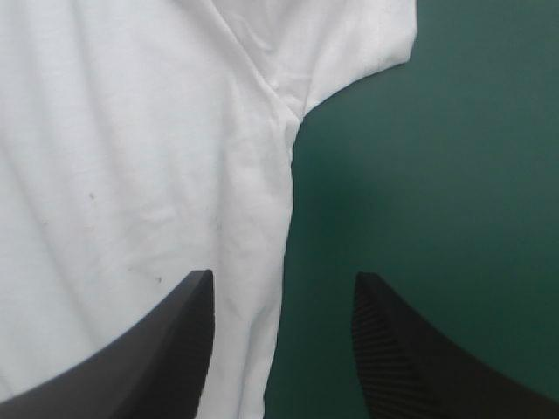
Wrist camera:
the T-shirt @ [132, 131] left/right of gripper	left
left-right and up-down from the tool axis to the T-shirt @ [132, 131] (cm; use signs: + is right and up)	-7.3, 2.5
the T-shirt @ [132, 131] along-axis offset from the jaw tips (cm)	10.3
